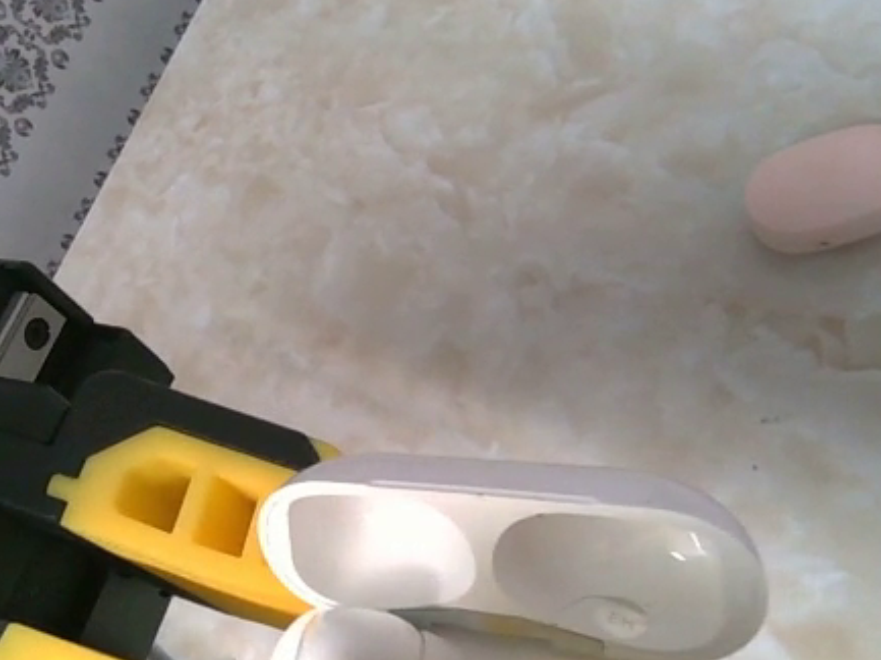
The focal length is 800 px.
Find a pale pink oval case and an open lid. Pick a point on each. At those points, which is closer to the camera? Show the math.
Pale pink oval case: at (837, 188), depth ≈ 30.2 cm
Open lid: at (517, 557), depth ≈ 9.4 cm
Compare the depths: 9.4 < 30.2
Closer: open lid
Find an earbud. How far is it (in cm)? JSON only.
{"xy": [363, 648], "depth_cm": 9.8}
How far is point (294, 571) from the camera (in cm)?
10.6
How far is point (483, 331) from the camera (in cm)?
39.4
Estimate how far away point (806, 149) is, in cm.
31.3
